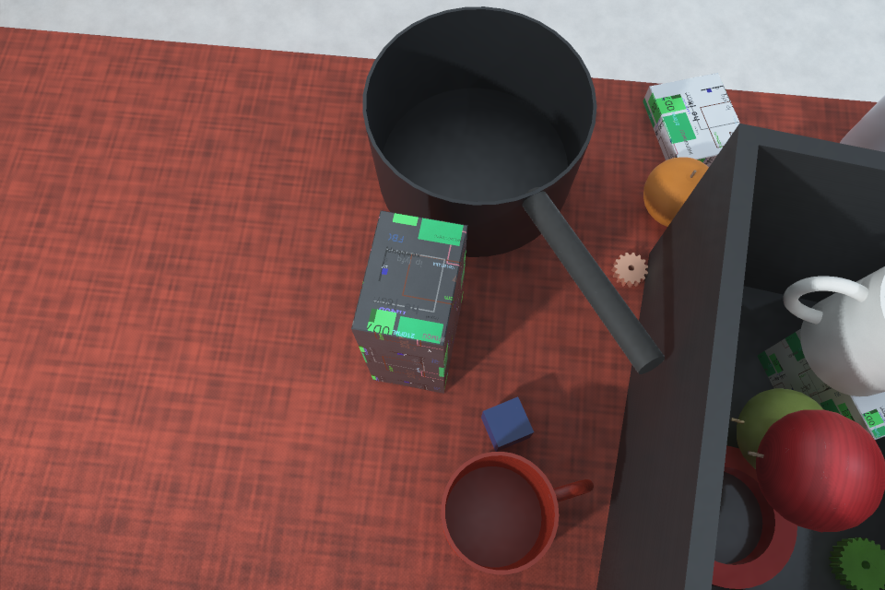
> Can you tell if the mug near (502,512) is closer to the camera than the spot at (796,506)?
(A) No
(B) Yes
(A)
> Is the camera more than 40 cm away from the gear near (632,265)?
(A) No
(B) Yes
(B)
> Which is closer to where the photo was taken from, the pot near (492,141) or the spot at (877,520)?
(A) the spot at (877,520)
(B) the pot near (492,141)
(A)
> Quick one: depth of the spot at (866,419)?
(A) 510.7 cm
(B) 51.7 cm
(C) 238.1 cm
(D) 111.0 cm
(B)
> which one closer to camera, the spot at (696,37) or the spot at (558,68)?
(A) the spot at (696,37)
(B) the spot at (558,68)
(B)
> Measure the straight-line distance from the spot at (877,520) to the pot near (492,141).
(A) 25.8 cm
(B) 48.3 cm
(B)
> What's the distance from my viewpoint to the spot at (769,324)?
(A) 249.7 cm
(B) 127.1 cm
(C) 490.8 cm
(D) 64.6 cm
(D)
